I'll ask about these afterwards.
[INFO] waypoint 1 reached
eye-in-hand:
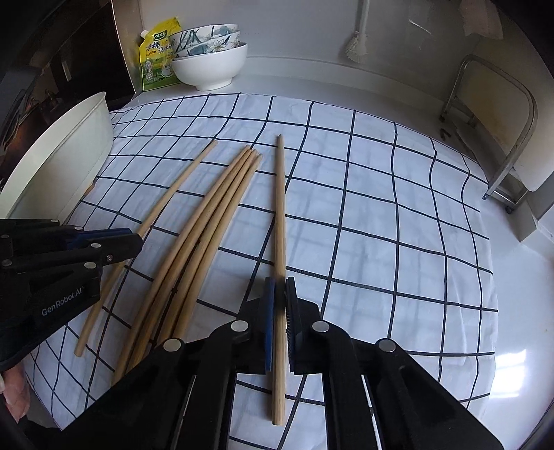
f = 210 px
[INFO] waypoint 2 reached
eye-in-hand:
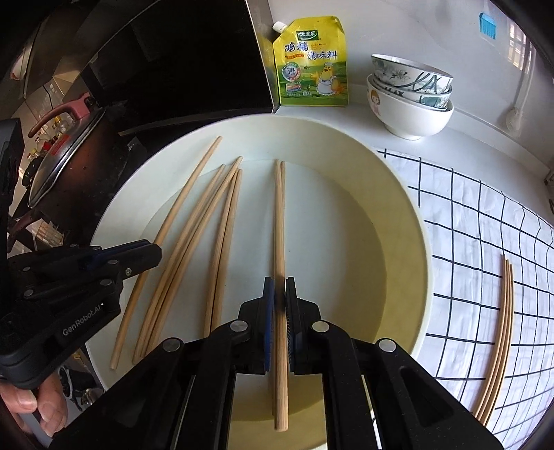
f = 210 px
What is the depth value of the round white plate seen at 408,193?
Close to 4.7 inches.
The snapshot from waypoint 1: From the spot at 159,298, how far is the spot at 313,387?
Estimated: 4.3 inches.
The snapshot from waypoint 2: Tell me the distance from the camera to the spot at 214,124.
Maybe 7.8 inches.
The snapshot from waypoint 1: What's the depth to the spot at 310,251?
5.6 inches or so.
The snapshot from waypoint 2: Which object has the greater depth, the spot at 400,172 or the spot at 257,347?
The spot at 400,172, I'd say.
